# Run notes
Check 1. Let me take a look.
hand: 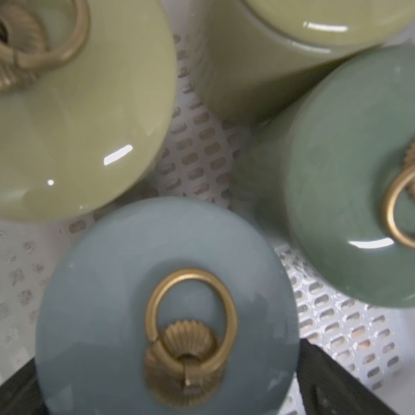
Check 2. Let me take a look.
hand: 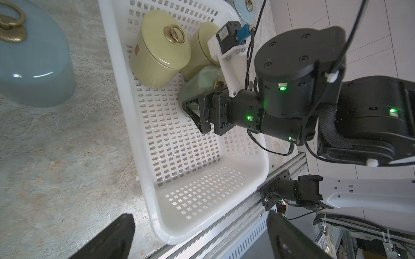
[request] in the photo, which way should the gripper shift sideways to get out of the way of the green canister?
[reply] Right.
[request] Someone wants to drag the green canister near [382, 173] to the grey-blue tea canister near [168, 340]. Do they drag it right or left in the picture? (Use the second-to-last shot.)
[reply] Left.
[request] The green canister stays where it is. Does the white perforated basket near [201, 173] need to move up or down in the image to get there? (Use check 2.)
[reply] Up.
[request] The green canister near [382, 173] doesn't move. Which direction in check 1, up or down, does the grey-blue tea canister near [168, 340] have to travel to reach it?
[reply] Up.
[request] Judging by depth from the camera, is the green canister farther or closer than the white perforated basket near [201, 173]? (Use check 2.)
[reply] Closer.
